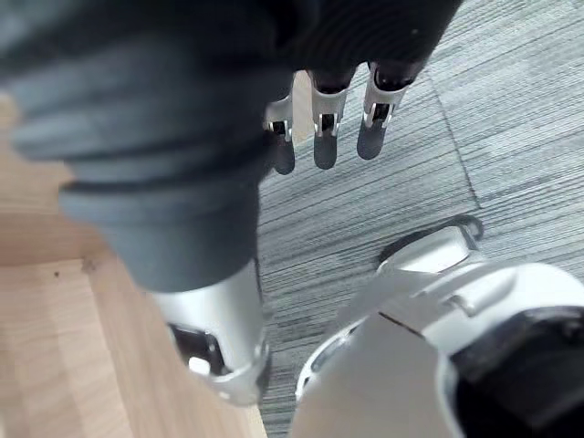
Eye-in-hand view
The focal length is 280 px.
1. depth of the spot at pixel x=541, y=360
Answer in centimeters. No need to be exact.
8 centimeters.
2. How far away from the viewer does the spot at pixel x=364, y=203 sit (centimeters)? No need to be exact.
57 centimeters.
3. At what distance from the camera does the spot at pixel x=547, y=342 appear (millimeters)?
98 millimeters.
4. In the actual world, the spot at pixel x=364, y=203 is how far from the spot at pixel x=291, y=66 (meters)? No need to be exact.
0.53 meters.
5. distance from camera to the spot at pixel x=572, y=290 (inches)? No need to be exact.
4 inches.
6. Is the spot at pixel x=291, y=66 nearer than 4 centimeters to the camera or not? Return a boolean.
False
